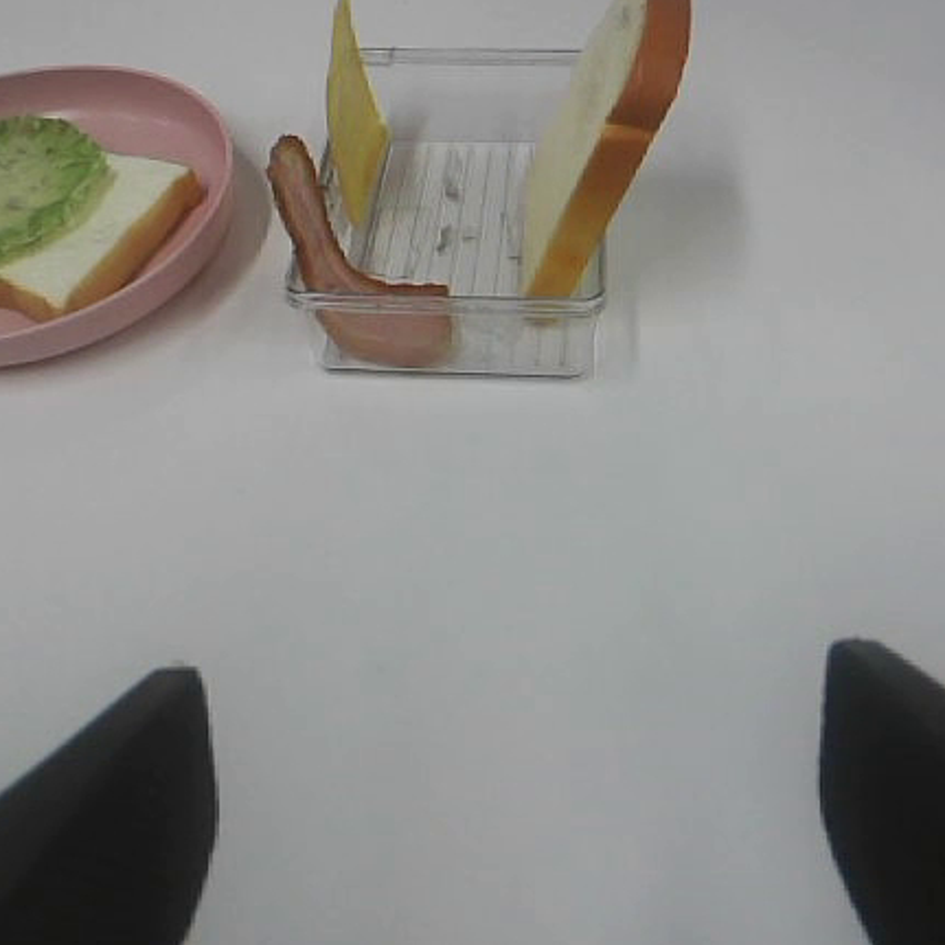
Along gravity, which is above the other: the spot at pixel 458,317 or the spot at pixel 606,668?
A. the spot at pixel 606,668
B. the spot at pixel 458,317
B

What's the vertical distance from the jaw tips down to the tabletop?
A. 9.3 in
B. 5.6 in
A

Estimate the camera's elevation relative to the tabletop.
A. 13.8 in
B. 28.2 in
A

